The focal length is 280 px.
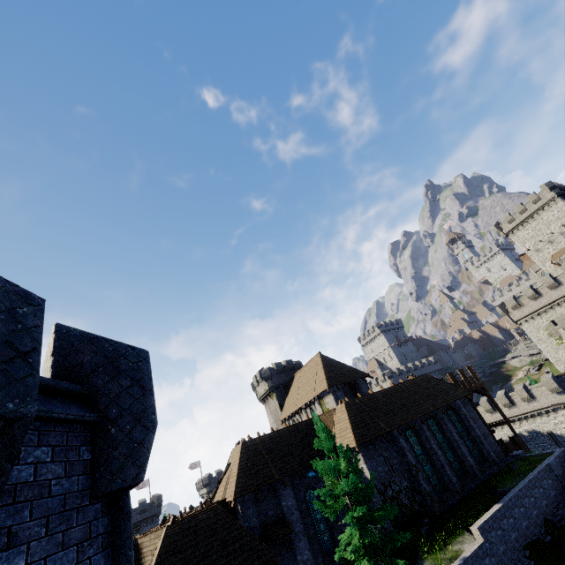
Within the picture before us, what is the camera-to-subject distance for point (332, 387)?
3375cm

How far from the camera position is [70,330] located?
13.3 ft

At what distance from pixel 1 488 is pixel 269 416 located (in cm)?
5149

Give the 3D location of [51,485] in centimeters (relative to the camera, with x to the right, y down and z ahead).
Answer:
(-227, 200, 278)

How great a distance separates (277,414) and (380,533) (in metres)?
28.1

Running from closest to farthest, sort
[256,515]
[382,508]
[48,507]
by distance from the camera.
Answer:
[48,507] < [382,508] < [256,515]

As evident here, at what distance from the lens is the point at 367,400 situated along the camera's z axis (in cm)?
2583

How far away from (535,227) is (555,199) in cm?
547

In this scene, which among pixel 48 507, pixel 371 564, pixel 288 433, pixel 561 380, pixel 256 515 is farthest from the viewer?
pixel 561 380

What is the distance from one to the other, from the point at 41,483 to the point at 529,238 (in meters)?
73.0

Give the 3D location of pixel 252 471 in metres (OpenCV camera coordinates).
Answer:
(-2.23, 13.88, 20.70)

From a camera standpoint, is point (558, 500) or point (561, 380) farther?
point (561, 380)

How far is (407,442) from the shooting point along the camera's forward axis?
23094 mm

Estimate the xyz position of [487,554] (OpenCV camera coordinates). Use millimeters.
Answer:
(11466, 15214, 15781)

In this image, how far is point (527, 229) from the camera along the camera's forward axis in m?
54.9

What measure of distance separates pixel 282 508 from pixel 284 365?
2997 cm

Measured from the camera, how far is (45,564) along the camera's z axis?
97.3 inches

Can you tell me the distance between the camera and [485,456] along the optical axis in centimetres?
2503

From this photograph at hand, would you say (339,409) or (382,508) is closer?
(382,508)

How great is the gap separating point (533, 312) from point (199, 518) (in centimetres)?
5503

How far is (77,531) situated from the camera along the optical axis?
2.87m

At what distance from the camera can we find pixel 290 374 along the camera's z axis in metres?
49.2
